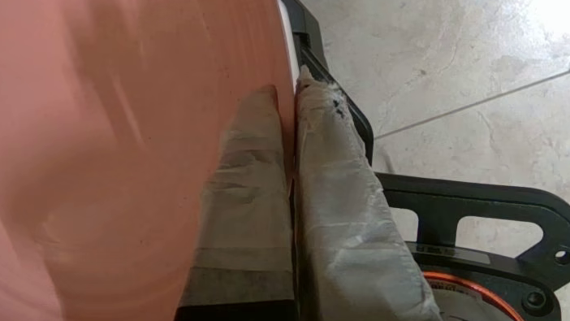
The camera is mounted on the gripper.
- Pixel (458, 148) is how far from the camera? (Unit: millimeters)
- about 650 millimeters
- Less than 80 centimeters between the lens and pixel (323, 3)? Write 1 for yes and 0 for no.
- 1
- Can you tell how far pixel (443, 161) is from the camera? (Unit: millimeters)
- about 659 millimeters
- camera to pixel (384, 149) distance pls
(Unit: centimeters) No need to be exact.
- about 68 centimeters
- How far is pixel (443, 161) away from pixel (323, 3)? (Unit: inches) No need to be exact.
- about 10 inches
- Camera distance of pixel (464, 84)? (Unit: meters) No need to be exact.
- about 0.63 meters
